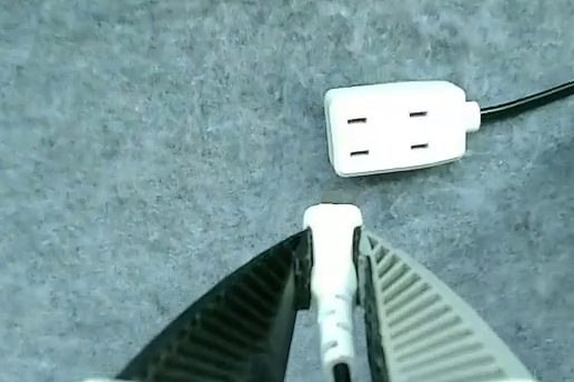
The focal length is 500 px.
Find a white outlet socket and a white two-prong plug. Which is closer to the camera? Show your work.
White outlet socket: pixel (396, 128), depth ≈ 18.1 cm
White two-prong plug: pixel (331, 244), depth ≈ 13.6 cm
Compare the depths: 13.6 < 18.1
Closer: white two-prong plug
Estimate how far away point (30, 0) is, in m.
0.182
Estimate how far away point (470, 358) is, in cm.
8.6
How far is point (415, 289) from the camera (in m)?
0.108
